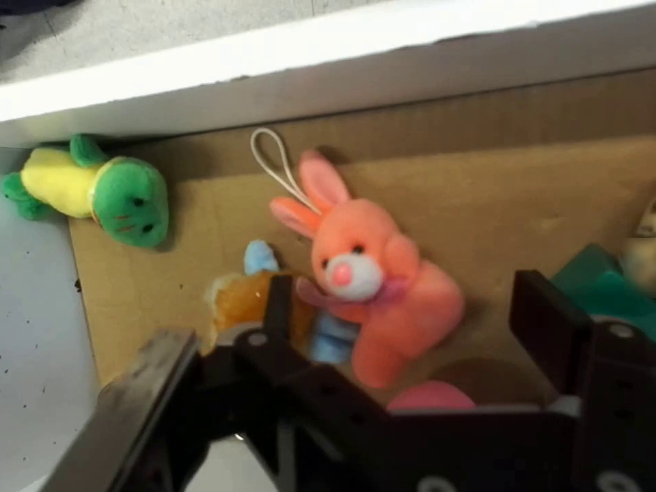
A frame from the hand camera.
Q: nearer the camera? the green-yellow toy at <91, 188> or the point at <393, 50>
A: the point at <393, 50>
Q: camera to the brown plush toy at <234, 305> distance pls
A: 20.3 centimeters
Q: Where along the depth axis is the coral-pink bunny at <398, 293>, counting from the camera?
A: 18.1 centimeters
Q: Let me check the distance from the brown plush toy at <234, 305> to the green-yellow toy at <91, 188>.
A: 7.9 centimeters
Q: How far back from the lens is the point at <176, 288>?
A: 24.5 centimeters
